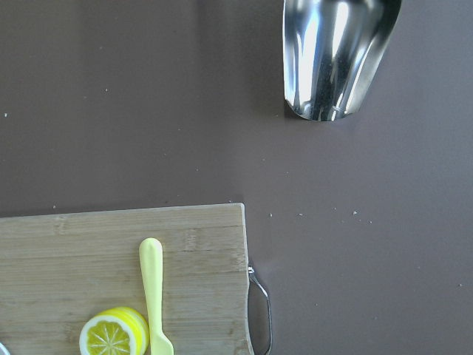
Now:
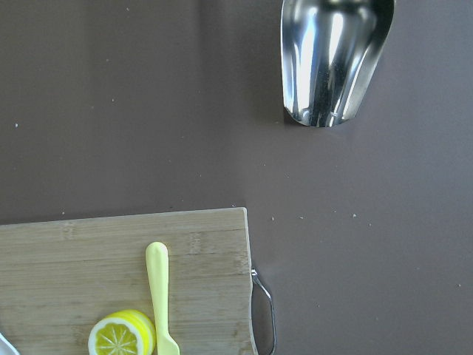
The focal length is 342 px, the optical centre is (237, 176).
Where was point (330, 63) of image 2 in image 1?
[334, 55]
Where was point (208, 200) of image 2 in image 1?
[205, 195]
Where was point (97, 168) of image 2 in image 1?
[90, 161]
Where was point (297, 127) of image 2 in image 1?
[298, 121]
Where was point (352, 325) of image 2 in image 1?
[350, 325]
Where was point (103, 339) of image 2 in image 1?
[94, 337]
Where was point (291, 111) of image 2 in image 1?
[292, 104]
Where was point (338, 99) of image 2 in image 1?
[341, 92]
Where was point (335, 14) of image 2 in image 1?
[340, 3]
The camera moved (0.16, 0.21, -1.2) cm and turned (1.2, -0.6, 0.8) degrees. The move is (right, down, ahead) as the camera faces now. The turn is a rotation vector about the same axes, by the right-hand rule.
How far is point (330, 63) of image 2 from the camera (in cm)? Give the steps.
Same point in image 1: (334, 55)
Lens distortion: small
Without the rotation = (334, 55) rotated by (-1.2, 0.6, -0.8) degrees = (336, 61)
Shift in x = 336 − 330 = 6 px, too small to triangulate
Depth ≈ 32.4 cm
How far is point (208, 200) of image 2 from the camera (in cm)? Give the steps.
Same point in image 1: (205, 195)
Lens distortion: small
Without the rotation = (205, 195) rotated by (-1.2, 0.6, -0.8) degrees = (209, 203)
Shift in y = 203 − 200 = 3 px, too small to triangulate
Depth ≈ 35.8 cm
